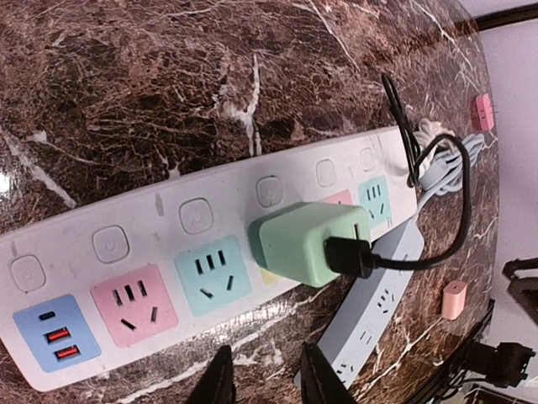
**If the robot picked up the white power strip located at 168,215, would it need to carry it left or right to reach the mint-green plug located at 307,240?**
right

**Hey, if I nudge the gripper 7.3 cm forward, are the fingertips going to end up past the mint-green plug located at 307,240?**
yes

